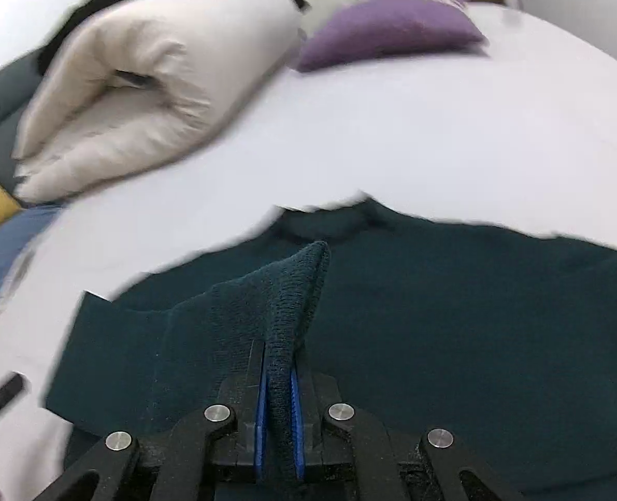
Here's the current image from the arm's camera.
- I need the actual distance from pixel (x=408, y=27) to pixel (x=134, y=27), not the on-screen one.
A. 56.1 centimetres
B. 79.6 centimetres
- A.
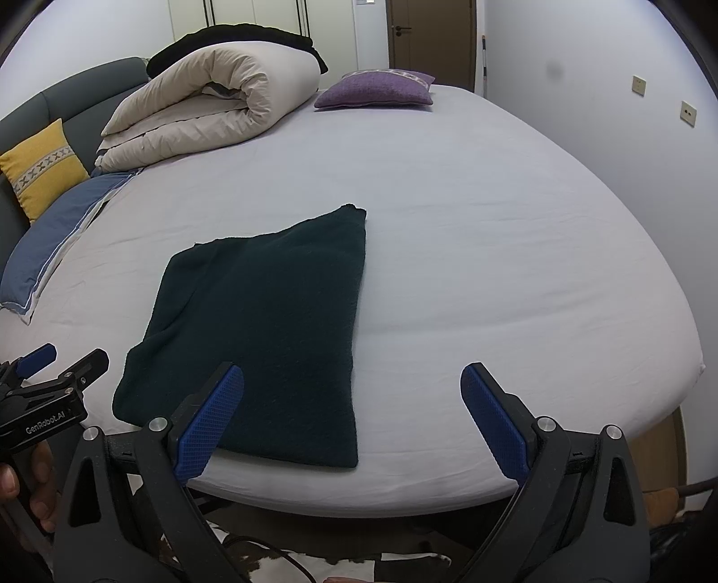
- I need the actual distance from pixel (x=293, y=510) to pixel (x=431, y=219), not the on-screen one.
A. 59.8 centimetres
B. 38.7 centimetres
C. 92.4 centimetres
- B.
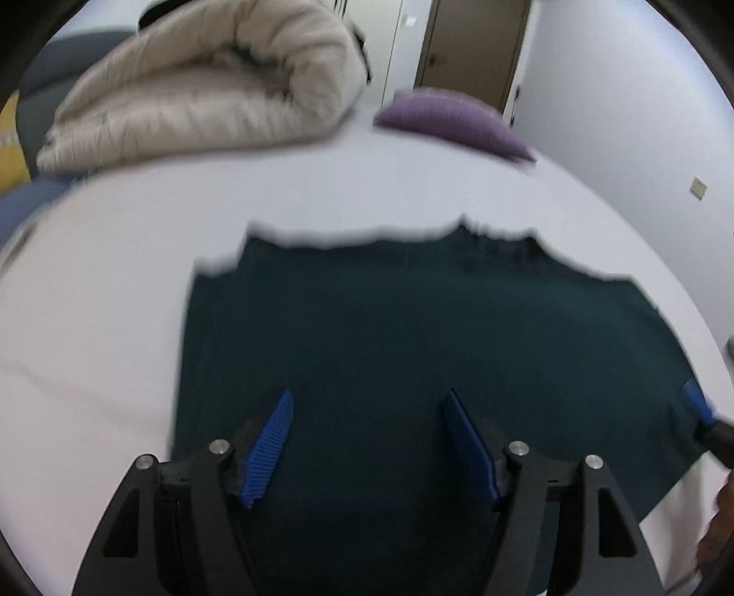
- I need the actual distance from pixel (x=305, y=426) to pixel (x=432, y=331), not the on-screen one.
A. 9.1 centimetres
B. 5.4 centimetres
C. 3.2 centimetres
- A.
